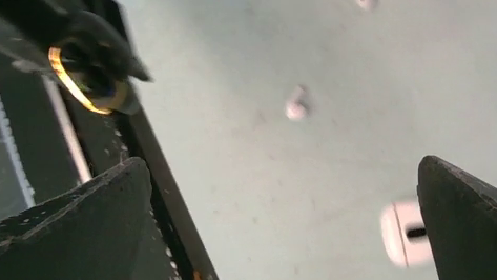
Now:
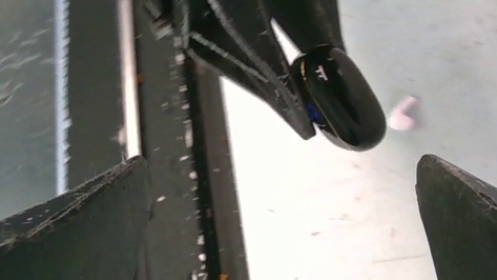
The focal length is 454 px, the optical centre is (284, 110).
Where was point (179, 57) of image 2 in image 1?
[106, 111]
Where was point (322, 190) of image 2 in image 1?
[250, 184]
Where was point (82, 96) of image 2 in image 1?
[36, 164]
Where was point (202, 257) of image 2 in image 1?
[173, 265]
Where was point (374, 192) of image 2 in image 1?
[291, 173]
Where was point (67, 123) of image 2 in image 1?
[31, 191]
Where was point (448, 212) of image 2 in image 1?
on the gripper
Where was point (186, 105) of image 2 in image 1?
[125, 147]
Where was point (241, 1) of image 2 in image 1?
moved
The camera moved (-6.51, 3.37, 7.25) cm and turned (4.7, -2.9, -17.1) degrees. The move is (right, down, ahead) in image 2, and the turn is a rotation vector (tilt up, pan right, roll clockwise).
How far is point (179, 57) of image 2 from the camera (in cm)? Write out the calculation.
Match in image 1: (106, 111)
Lens distortion: small
Corrected for the turn = (106, 111) rotated by (-4.7, 2.9, 17.1) degrees = (134, 99)
Parallax in x = 134 - 179 = -45 px
Pixels from centre = 134 - 284 = -150 px
Depth = (focal length * move right - pixels from centre * move ahead) / parallax = (454 * (-6.51) - (-150) * 7.25) / (-45) = (-2955.54 - (-1087.5)) / (-45) = -1868.04 / (-45) = 41.5 cm
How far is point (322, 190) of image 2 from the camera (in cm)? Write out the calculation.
Match in image 1: (250, 184)
Lens distortion: small
Corrected for the turn = (250, 184) rotated by (-4.7, 2.9, 17.1) degrees = (246, 212)
Parallax in x = 246 - 322 = -76 px
Pixels from centre = 246 - 284 = -38 px
Depth = (focal length * move right - pixels from centre * move ahead) / parallax = (454 * (-6.51) - (-38) * 7.25) / (-76) = (-2955.54 - (-275.5)) / (-76) = -2680.04 / (-76) = 35.3 cm
